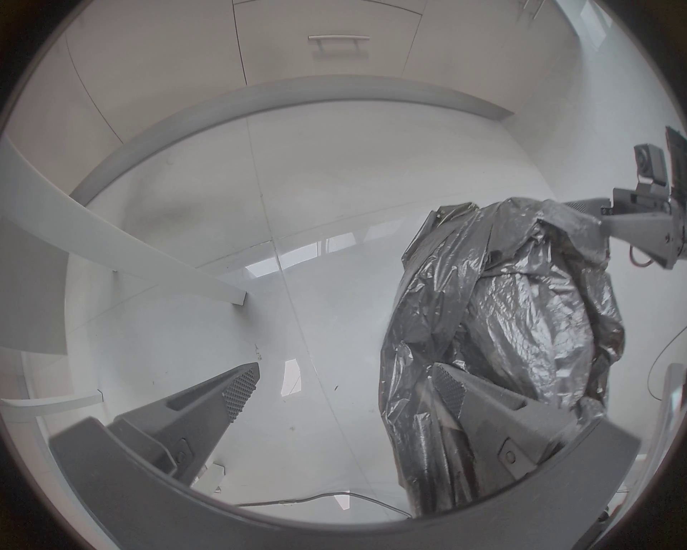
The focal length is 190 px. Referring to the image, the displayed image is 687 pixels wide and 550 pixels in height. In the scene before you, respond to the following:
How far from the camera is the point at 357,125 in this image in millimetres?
447

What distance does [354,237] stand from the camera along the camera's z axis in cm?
35.2

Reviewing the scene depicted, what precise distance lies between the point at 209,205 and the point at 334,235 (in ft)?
0.928

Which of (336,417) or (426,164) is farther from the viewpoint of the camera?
(426,164)

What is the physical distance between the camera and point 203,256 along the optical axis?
0.306m

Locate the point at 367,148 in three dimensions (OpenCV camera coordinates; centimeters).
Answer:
(6.4, -33.2, 42.3)

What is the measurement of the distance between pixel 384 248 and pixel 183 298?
0.397 m

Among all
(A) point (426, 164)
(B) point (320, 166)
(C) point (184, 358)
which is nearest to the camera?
(C) point (184, 358)

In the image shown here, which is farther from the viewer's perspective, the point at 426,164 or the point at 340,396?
the point at 426,164

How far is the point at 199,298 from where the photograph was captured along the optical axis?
11.15 inches

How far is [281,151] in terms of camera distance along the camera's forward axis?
1.280 feet

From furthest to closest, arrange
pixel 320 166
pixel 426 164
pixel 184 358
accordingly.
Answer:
pixel 426 164, pixel 320 166, pixel 184 358

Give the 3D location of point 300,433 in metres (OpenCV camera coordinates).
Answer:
(-0.071, 0.262, 0.248)

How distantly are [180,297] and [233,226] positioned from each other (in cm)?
17.2

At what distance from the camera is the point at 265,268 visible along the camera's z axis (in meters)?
0.316

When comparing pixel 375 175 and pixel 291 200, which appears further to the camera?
pixel 375 175

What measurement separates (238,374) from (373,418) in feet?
0.970

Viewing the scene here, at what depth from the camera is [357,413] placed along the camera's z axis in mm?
269

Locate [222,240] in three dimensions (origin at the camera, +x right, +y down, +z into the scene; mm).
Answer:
(-234, -70, 319)

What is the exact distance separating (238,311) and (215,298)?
3.08 inches

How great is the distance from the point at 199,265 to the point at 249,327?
160 mm

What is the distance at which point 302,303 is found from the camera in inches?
12.15

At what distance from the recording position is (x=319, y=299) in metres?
0.314
